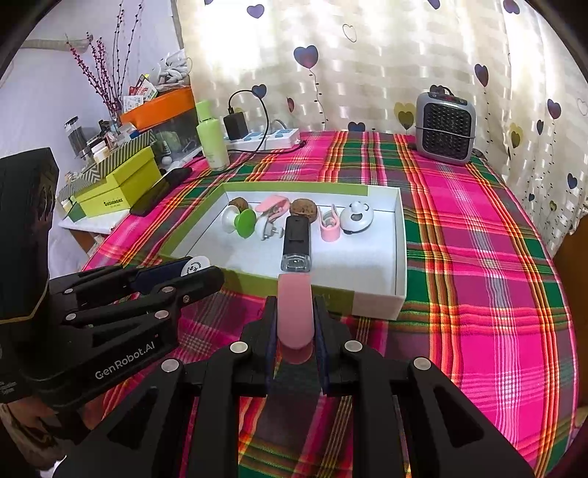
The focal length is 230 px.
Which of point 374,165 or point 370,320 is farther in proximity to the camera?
point 374,165

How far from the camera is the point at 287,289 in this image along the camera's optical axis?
4.61 inches

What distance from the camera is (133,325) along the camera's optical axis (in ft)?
0.254

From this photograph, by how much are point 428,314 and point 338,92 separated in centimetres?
53.6

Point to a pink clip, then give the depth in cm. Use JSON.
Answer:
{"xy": [295, 313], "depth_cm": 10.7}

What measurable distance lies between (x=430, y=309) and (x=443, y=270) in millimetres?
49

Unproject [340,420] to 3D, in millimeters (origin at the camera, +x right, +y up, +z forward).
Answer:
(32, -117, 117)

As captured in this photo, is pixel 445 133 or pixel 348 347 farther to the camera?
pixel 445 133

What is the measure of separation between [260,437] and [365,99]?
64.3cm

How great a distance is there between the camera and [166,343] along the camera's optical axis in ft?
0.274

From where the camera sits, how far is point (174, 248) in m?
0.239

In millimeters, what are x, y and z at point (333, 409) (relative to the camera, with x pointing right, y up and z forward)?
(28, -111, 124)

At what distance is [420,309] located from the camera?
164 mm

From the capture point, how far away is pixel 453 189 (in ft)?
0.905

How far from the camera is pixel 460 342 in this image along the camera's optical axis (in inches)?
5.24

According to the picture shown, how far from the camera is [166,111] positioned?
18.71 inches

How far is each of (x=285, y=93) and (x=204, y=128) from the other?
0.905 ft

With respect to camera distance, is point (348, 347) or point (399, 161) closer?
point (348, 347)
